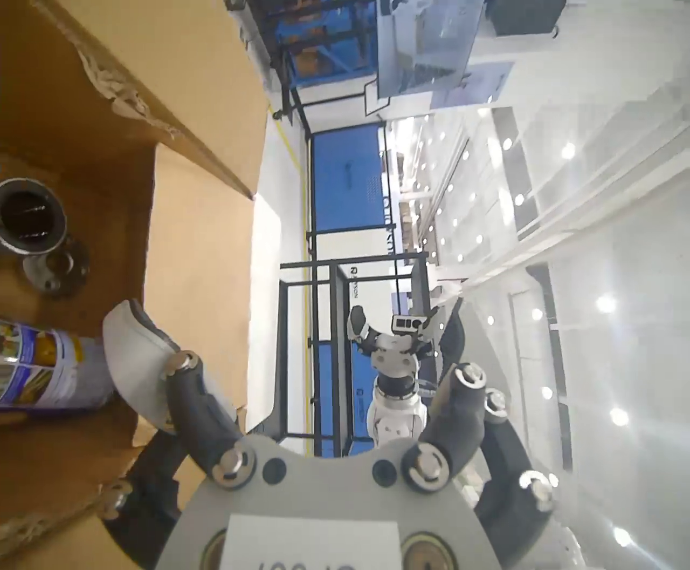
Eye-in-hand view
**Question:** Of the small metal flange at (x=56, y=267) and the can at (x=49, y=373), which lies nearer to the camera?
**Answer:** can

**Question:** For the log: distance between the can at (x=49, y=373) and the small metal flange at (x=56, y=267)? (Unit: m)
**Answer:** 0.101

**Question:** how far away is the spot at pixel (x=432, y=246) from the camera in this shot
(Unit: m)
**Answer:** 6.047

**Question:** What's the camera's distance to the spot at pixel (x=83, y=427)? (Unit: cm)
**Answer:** 20.7

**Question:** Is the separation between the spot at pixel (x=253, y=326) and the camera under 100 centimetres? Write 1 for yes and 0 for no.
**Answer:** 1

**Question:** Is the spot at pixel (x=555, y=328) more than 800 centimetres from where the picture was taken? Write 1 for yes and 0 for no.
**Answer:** 0

